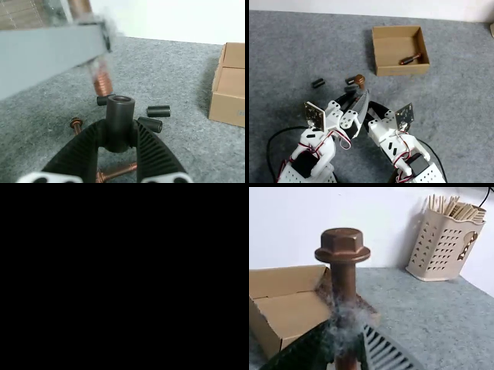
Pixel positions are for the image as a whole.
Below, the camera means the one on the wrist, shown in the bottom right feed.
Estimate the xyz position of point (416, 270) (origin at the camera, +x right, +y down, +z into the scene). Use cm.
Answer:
(11.4, -2.1, 71.5)

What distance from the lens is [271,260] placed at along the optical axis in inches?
20.13

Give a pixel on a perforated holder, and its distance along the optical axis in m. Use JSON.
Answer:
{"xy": [444, 241], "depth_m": 0.681}

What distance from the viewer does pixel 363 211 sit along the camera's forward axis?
58.5 cm

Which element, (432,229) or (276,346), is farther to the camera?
(432,229)

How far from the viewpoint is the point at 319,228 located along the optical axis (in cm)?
54.0

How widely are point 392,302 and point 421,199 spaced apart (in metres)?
0.278

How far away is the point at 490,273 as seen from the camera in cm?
106.0

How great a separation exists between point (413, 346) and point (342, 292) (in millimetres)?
337

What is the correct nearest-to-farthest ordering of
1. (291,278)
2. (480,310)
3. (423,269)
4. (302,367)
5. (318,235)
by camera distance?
(302,367)
(291,278)
(318,235)
(480,310)
(423,269)

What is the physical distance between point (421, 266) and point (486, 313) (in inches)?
7.20

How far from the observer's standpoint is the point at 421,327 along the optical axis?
0.489 m

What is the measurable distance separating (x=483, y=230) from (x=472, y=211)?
0.708ft

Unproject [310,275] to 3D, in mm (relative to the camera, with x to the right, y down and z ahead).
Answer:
(-104, -6, 460)

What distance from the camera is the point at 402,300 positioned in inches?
22.24

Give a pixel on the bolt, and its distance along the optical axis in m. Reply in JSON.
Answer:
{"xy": [341, 249], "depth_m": 0.111}

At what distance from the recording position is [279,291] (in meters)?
0.432

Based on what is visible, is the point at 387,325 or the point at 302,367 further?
the point at 387,325

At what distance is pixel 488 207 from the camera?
0.837 meters
